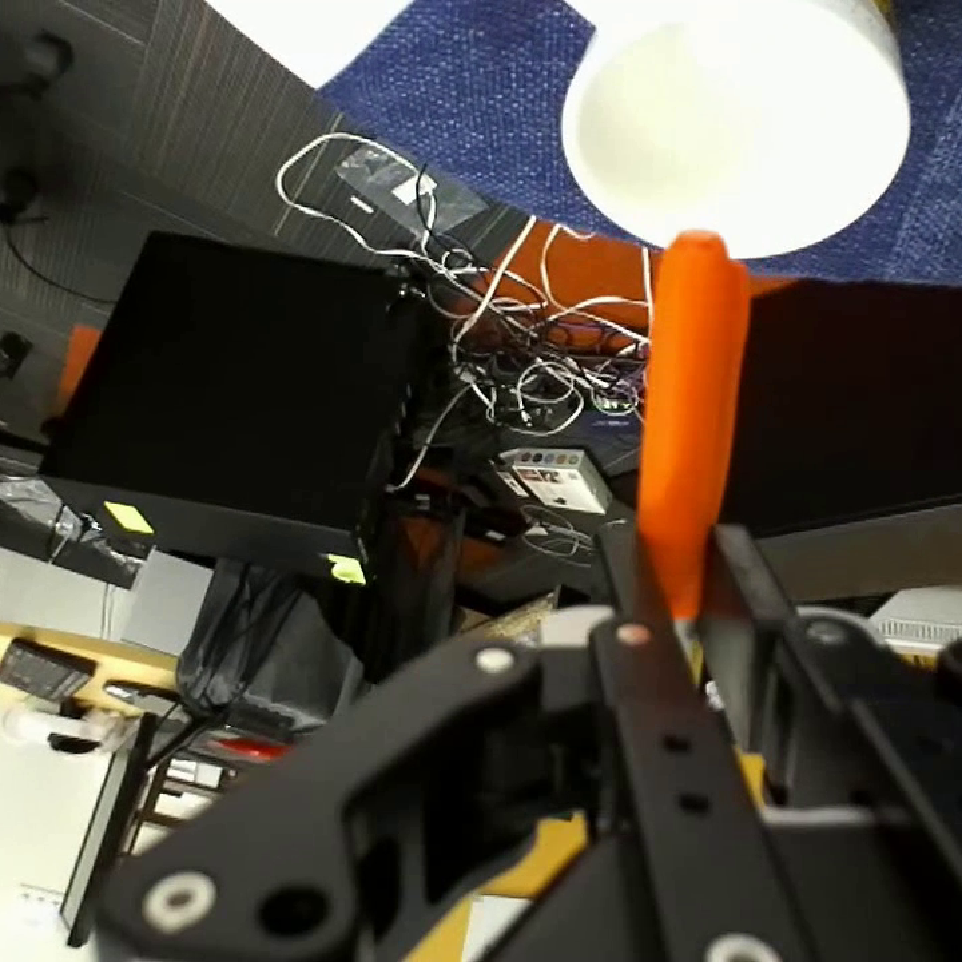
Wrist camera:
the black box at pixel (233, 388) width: 55.1 cm
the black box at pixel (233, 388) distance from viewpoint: 163.5 cm
